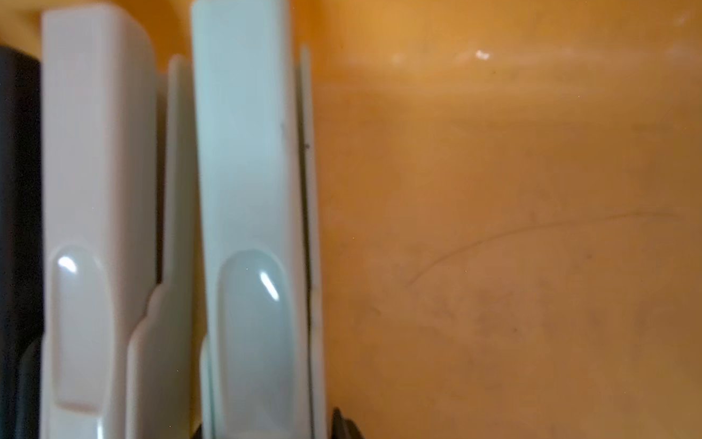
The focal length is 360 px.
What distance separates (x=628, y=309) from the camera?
106mm

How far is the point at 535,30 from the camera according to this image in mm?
101

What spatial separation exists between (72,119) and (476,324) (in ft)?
0.37

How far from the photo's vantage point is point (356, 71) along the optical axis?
0.11m

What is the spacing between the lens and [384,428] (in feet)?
0.34

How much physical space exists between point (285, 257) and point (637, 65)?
101mm

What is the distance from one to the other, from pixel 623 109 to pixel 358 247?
73mm

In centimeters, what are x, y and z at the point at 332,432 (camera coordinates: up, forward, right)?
(-5.0, 8.9, -0.5)

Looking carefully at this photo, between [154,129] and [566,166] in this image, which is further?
[566,166]

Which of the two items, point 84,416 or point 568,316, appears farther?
point 568,316

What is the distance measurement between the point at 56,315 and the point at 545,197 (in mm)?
124

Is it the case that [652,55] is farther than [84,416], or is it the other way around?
[652,55]

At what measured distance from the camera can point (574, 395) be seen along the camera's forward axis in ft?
0.35

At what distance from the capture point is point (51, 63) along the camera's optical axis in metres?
0.07

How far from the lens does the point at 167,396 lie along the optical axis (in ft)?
0.27

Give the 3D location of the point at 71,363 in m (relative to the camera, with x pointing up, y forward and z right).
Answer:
(-0.030, 0.069, -0.062)

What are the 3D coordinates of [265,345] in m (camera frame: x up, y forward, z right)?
(-0.022, 0.066, -0.017)

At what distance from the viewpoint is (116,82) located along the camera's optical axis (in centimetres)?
7.2

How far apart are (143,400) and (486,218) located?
0.10m

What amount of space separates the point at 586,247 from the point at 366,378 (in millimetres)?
66

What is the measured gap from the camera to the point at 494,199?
0.11 metres
